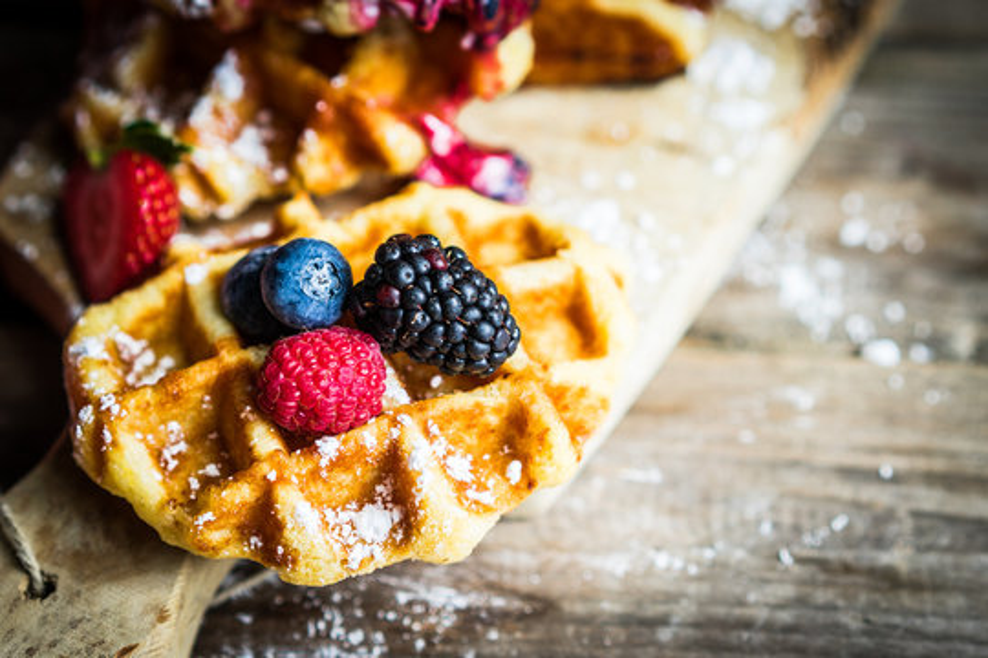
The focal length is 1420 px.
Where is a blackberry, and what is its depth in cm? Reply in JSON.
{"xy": [434, 307], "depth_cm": 22.9}
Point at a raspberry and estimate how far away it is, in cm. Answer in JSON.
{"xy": [322, 381], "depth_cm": 22.6}
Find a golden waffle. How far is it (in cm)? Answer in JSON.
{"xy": [383, 465], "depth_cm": 23.7}
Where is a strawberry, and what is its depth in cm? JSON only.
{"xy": [121, 211], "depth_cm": 27.5}
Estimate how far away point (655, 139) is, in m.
0.316
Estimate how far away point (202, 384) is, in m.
0.240
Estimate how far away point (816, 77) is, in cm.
33.3
